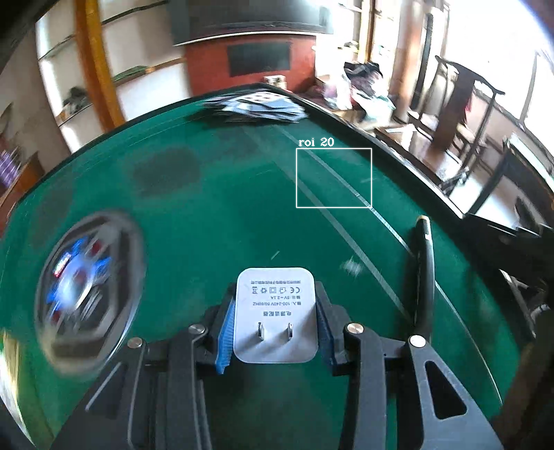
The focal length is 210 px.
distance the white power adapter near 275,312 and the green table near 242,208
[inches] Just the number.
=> 4.8
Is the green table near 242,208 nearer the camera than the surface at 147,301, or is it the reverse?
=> surface at 147,301
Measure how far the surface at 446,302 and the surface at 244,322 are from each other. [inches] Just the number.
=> 6.5
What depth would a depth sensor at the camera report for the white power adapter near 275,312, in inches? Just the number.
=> 3.8
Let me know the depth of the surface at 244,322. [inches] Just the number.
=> 3.7
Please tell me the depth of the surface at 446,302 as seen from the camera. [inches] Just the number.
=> 5.2
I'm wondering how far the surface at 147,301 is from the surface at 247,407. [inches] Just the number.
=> 4.2
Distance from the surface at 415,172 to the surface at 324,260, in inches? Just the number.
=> 6.9
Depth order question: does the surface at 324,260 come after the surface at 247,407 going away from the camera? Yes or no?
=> yes
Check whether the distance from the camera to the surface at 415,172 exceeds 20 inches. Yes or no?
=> no
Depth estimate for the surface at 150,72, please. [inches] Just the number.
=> 35.0
